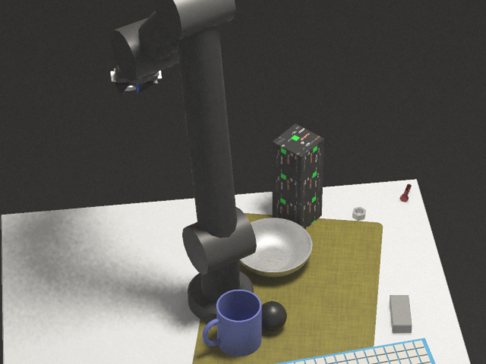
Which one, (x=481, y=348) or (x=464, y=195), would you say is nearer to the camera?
(x=481, y=348)

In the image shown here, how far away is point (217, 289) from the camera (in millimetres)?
3178

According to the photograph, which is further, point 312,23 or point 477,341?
point 312,23

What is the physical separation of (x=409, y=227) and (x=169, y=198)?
125.8cm

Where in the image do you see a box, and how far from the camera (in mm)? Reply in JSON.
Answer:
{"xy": [298, 176], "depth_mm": 3291}

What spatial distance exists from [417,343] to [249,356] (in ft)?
1.03

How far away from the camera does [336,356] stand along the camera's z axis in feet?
10.23

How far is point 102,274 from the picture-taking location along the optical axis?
10.866 feet

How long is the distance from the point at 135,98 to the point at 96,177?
0.35 m

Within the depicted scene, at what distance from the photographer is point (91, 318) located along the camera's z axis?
10.575 ft

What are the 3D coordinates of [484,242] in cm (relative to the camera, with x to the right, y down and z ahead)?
(63.1, 15.8, 440.1)

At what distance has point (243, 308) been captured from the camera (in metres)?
3.17

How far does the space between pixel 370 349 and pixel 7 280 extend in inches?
28.69

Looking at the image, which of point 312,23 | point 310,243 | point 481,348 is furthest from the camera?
point 312,23

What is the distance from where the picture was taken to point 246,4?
5.20 metres

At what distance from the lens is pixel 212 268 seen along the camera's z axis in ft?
10.20

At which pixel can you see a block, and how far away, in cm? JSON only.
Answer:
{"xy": [400, 314], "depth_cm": 319.1}

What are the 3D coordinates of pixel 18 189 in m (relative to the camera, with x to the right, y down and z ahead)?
(-0.610, 0.020, 4.574)

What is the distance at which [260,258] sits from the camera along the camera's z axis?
333.3 cm
